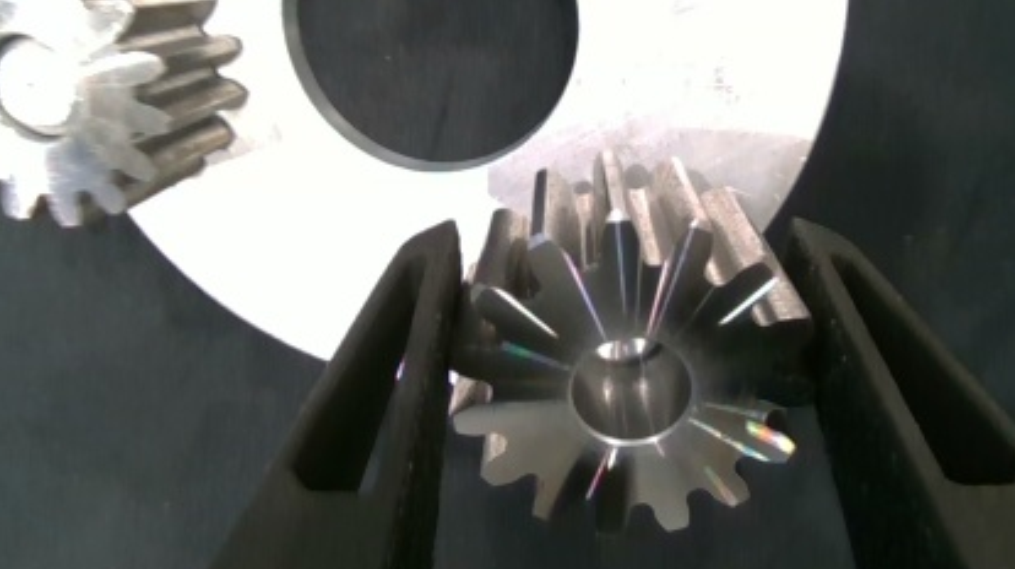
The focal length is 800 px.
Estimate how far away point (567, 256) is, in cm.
10.0
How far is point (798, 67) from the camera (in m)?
0.133
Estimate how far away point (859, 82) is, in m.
0.140
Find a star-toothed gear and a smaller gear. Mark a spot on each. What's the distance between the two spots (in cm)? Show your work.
Star-toothed gear: at (638, 310), depth ~ 10.1 cm
Smaller gear: at (64, 77), depth ~ 11.3 cm
Gap across the image ~ 8.7 cm
Depth gap = 11.3 - 10.1 = 1.2 cm
Total distance = sqrt(gap across the image**2 + depth gap**2) = sqrt(8.7**2 + 1.2**2) = 8.8 cm
